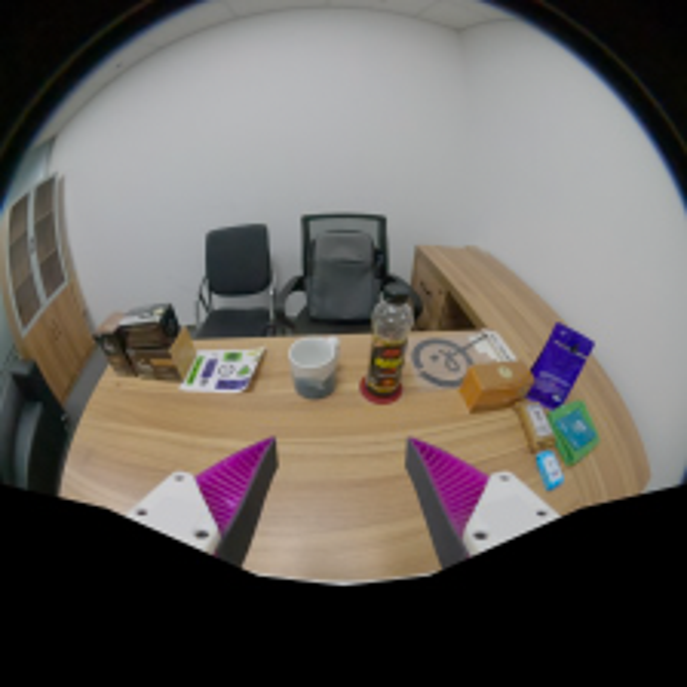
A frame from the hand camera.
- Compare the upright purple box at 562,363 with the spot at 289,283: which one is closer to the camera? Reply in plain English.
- Of the upright purple box at 562,363 and the spot at 289,283, the one in front from the camera's view is the upright purple box at 562,363.
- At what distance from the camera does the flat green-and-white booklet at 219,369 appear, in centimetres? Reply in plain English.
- Relative to the camera, the flat green-and-white booklet at 219,369 sits at a depth of 57.6 centimetres.
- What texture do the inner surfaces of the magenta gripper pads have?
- They are covered in a row of parallel ridges.
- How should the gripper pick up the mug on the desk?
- Close the jaws gently around its sides and keep it upright in case there is something inside.
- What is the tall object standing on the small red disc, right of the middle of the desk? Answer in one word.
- Bottle
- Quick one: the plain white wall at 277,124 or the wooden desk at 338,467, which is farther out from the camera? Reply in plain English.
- Between the wooden desk at 338,467 and the plain white wall at 277,124, the more distant from the lens is the plain white wall.
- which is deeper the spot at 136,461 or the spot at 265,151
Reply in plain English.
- Measured from the camera, the farther of the spot at 136,461 and the spot at 265,151 is the spot at 265,151.
